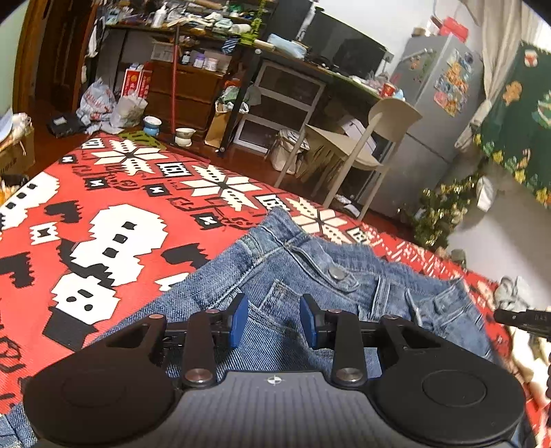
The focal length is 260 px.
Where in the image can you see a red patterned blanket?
[114,214]

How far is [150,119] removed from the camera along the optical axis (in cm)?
139.0

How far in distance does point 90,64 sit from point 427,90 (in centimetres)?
220.7

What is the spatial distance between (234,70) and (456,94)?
1.462m

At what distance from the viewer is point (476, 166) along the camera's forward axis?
47.82 inches

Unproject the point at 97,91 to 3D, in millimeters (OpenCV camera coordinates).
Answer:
(-1244, -1049, 1253)

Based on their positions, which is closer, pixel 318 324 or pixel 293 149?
pixel 318 324

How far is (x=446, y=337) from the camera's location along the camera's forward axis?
8.77 inches

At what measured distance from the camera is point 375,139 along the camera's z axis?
149.9cm

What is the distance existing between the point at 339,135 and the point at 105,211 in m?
1.270

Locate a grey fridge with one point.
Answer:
[434, 103]

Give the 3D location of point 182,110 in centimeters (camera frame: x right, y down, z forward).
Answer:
(-59.6, -83.7, 142.2)

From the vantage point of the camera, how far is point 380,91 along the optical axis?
1.313 meters

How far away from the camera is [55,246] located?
0.145 m

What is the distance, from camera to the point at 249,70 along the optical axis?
1.204m

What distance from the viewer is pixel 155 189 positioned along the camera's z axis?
0.804 feet

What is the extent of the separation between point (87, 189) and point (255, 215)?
0.184 meters

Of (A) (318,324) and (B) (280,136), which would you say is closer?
(A) (318,324)

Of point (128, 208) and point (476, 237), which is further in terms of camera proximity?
point (476, 237)

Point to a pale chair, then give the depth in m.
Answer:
(364, 139), 0.899 m
